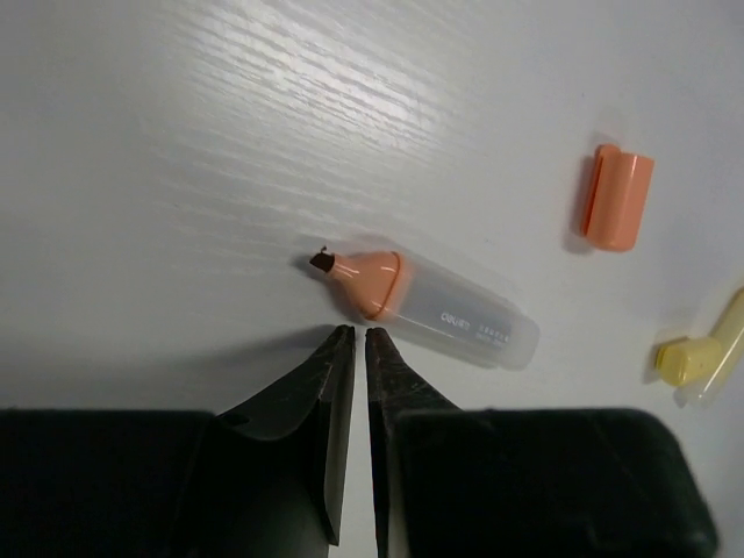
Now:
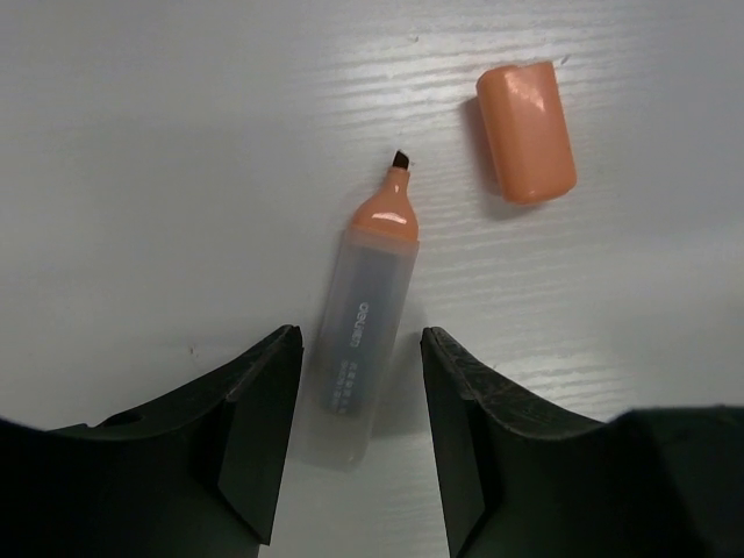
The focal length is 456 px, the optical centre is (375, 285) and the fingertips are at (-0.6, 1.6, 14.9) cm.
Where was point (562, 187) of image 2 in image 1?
[625, 247]
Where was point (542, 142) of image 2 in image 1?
[631, 211]
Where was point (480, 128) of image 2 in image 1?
[587, 181]
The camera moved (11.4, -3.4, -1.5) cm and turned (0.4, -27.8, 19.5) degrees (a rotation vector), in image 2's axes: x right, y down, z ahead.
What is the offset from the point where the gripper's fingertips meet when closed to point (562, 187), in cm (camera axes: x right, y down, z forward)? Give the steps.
Same point in image 1: (625, 247)
Lens distortion: small
Without the rotation = (625, 247) rotated by (-0.4, 27.8, -19.5) degrees = (1004, 52)
Parallax in x = 1004 − 562 = 442 px
Pixels from centre = 1004 − 375 = 629 px
Depth = (focal length × move right − pixels from centre × move ahead) ÷ parallax = (456 × 11.4 − 629 × (-1.5)) ÷ 442 = (5198.4 − (-943.5)) ÷ 442 = 6141.9 ÷ 442 = 13.9 cm
Right of the camera = (x − centre x) × depth ÷ focal length = (562 − 375) × 13.9 ÷ 456 = 5.7 cm
Down from the camera = (y − centre y) × depth ÷ focal length = (187 − 285) × 13.9 ÷ 456 = -3.0 cm
Offset = (right, down, depth) − fingertips = (5.7, -3.0, 13.9) − (-0.6, 1.6, 14.9) = (6.3, -4.6, -1.0) cm
Between the fingers? no
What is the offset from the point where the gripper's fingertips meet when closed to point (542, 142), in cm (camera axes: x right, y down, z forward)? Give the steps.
Same point in image 1: (631, 211)
Lens distortion: small
Without the rotation = (631, 211) rotated by (-0.4, 27.8, -19.5) degrees = (993, -4)
Parallax in x = 993 − 542 = 451 px
Pixels from centre = 993 − 375 = 618 px
Depth = (focal length × move right − pixels from centre × move ahead) ÷ parallax = (456 × 11.4 − 618 × (-1.5)) ÷ 451 = (5198.4 − (-927)) ÷ 451 = 6125.4 ÷ 451 = 13.6 cm
Right of the camera = (x − centre x) × depth ÷ focal length = (542 − 375) × 13.6 ÷ 456 = 5.0 cm
Down from the camera = (y − centre y) × depth ÷ focal length = (142 − 285) × 13.6 ÷ 456 = -4.3 cm
Offset = (right, down, depth) − fingertips = (5.0, -4.3, 13.6) − (-0.6, 1.6, 14.9) = (5.6, -5.9, -1.3) cm
Between the fingers? no
